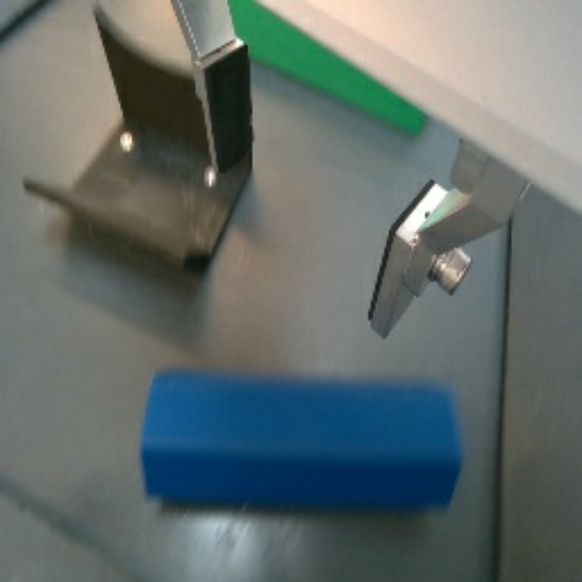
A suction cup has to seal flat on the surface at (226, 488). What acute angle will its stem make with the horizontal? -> 28°
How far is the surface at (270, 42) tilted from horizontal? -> 90°
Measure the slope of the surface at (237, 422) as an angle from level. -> 1°
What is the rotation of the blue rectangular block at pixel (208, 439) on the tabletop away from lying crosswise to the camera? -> 0°
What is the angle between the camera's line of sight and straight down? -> 33°
